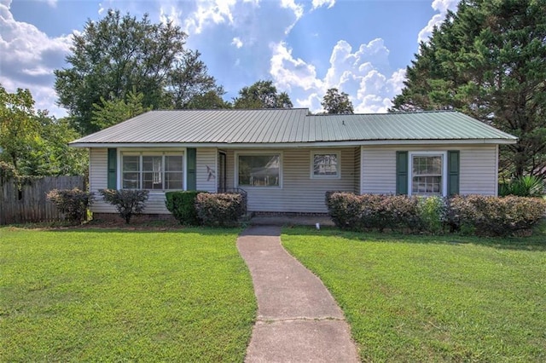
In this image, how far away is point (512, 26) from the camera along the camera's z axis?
651 inches

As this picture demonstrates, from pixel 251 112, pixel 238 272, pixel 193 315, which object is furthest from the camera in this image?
pixel 251 112

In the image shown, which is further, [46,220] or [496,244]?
[46,220]

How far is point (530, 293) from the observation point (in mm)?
4219

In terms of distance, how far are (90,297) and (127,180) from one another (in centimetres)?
781

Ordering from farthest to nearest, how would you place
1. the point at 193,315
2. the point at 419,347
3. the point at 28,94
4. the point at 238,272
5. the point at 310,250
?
the point at 28,94, the point at 310,250, the point at 238,272, the point at 193,315, the point at 419,347

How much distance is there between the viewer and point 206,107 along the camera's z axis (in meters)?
33.0

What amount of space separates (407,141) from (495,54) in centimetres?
1115

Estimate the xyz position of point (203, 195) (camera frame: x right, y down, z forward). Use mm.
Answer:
(-2042, 413, 9164)

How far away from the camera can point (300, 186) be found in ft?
38.4

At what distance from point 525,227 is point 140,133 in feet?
40.1

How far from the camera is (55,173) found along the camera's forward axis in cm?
1333

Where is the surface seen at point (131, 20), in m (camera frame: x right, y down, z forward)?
(-14.51, -16.61, 32.06)

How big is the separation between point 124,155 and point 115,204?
6.32ft

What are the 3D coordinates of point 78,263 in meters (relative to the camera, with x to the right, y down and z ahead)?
(-3.39, 1.44, 5.46)

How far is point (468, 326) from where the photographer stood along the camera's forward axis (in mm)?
3297

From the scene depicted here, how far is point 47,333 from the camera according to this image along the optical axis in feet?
10.2

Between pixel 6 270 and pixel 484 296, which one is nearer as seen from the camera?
pixel 484 296

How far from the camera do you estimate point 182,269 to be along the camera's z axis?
5.14 m

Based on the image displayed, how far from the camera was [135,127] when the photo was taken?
12.6 metres

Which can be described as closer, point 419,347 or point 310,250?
point 419,347

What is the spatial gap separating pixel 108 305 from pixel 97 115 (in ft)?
82.2

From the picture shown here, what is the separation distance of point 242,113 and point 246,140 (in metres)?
4.86
